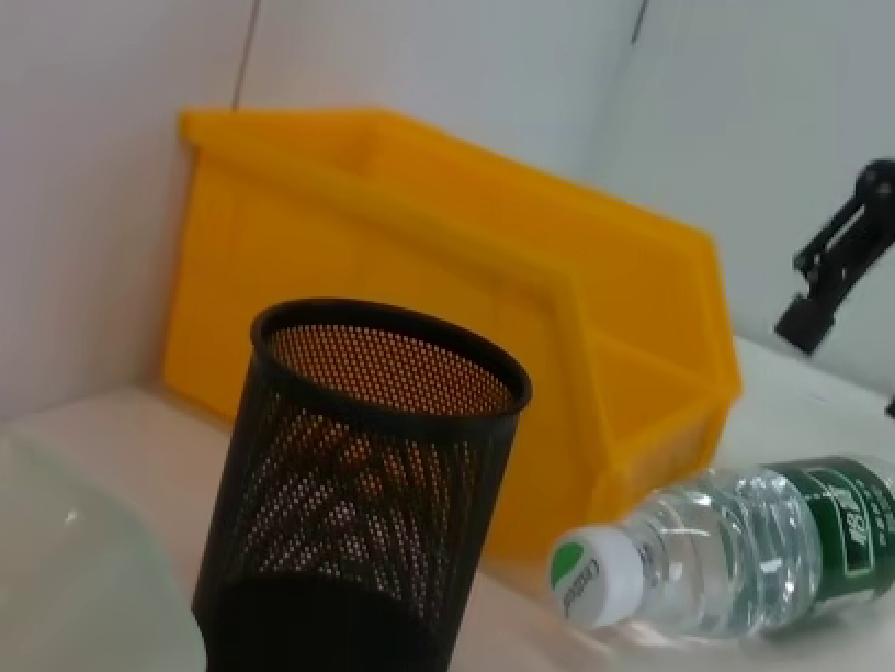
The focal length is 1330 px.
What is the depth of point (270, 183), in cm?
51.3
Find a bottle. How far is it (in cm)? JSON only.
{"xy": [784, 545], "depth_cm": 48.4}
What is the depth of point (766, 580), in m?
0.478
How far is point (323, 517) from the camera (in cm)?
36.2
